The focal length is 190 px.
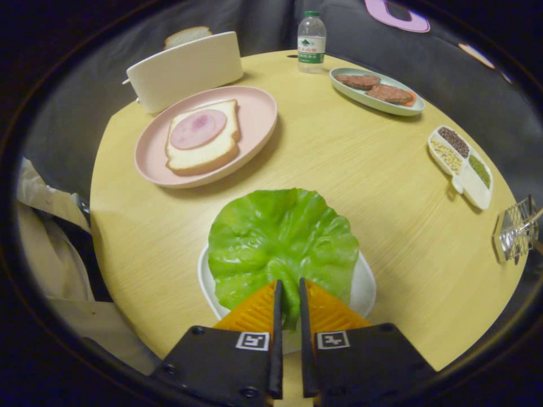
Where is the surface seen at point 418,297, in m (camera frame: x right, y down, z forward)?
(0.162, 0.122, 0.132)

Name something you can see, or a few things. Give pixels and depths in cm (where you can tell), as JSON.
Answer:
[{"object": "leafy greens", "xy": [282, 240], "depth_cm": 14.3}, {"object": "white tray", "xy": [363, 285]}]

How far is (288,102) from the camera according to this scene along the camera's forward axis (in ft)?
0.920

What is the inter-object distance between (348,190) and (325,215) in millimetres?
69

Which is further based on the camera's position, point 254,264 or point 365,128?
point 365,128

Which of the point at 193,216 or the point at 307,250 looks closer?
the point at 307,250

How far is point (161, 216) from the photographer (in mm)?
197

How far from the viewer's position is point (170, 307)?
15.0 centimetres

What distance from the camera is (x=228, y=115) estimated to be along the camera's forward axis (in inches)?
8.84

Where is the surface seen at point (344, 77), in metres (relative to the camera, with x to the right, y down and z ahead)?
(0.140, -0.312, 0.281)

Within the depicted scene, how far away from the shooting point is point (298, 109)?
10.54 inches

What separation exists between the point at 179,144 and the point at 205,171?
6.4 cm

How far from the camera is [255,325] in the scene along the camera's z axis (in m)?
0.078

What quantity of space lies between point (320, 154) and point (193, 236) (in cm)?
18.8

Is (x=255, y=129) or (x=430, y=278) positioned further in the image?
(x=255, y=129)

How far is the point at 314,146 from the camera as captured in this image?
22.9 centimetres

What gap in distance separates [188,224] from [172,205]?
0.038 m

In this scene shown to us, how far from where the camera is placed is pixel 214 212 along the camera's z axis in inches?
7.61
